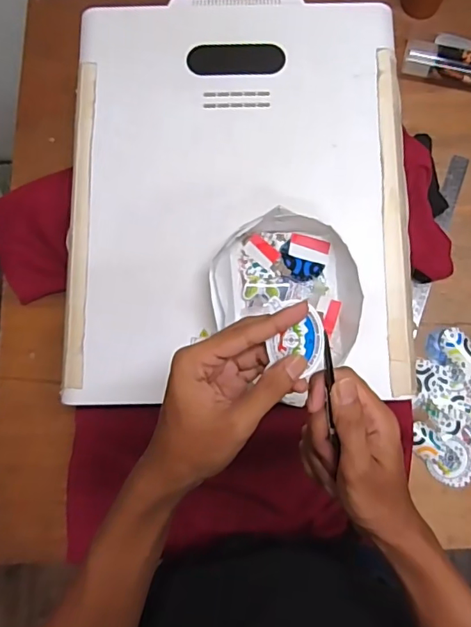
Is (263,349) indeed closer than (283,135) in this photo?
Yes

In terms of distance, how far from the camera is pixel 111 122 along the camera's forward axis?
2.012 feet

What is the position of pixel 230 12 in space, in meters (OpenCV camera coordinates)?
(-0.006, -0.388, 0.628)

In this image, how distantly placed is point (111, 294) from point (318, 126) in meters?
0.32

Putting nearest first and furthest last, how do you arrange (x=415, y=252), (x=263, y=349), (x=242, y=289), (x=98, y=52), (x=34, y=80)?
1. (x=263, y=349)
2. (x=242, y=289)
3. (x=98, y=52)
4. (x=415, y=252)
5. (x=34, y=80)

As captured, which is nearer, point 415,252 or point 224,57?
point 224,57

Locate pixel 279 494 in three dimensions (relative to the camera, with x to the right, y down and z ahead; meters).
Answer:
(0.063, 0.250, 0.707)

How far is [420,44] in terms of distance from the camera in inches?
31.10

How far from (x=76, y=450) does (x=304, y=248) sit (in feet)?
1.31

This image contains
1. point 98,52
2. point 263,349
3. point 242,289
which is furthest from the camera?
point 98,52

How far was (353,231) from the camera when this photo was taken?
0.58 metres

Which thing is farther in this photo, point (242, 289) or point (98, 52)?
point (98, 52)

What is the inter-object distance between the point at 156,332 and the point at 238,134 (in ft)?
0.85

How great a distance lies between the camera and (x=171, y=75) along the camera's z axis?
616mm

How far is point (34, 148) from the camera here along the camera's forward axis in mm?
799

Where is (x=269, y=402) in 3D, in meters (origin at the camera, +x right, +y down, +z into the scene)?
(0.023, 0.060, 0.345)

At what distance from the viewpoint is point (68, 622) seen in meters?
0.36

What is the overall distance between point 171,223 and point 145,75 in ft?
0.64

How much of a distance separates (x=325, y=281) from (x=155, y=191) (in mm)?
229

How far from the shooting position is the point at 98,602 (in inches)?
14.23

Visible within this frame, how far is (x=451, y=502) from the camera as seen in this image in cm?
69.7

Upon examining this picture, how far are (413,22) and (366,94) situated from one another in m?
0.32

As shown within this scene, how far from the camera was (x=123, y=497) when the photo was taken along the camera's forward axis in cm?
36.7
